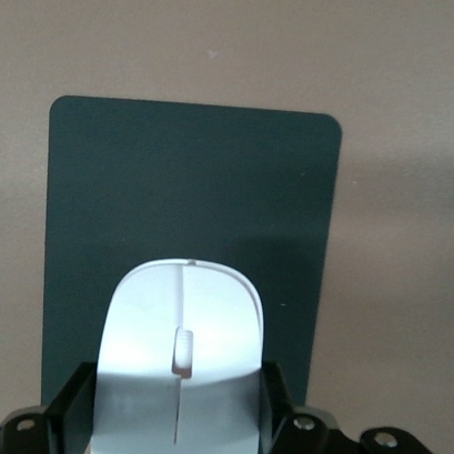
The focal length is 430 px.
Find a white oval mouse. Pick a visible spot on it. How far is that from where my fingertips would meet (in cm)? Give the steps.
Where the fingertips would meet: pixel (177, 398), depth ~ 16.4 cm
White oval mouse: pixel (177, 392), depth ~ 14.8 cm
Forward = object depth - fingertip depth = 14.8 - 16.4 = -1.6 cm
Right of the fingertips ~ 0.1 cm
Down from the fingertips ~ -0.8 cm
Straight-line distance = sqrt(forward**2 + right**2 + down**2) = sqrt((-1.6)**2 + 0.1**2 + (-0.8)**2) = 1.8 cm
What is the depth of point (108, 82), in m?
0.24
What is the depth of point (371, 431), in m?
0.11
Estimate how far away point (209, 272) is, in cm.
14.9
